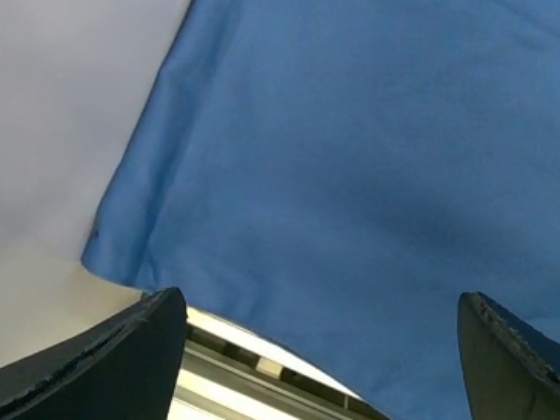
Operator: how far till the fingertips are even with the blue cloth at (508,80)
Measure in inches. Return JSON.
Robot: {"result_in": 5.1}
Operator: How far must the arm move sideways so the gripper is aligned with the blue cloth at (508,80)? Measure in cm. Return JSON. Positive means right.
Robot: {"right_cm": 7.2}
